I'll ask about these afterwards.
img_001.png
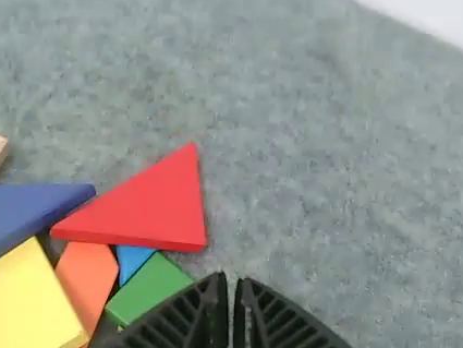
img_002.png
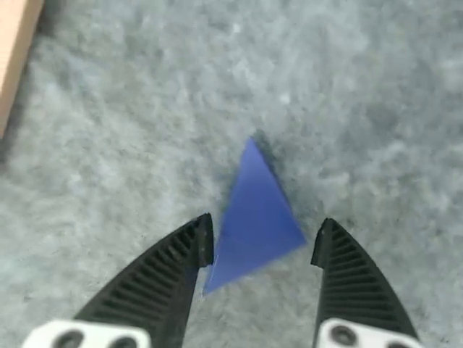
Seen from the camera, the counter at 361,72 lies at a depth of 12 centimeters.
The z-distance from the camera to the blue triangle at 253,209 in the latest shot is 13 centimeters.
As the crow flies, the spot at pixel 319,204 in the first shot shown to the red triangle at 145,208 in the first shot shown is 10 centimeters.
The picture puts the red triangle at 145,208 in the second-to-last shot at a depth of 24 centimeters.
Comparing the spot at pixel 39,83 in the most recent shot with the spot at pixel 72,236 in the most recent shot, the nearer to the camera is the spot at pixel 39,83 in the most recent shot.
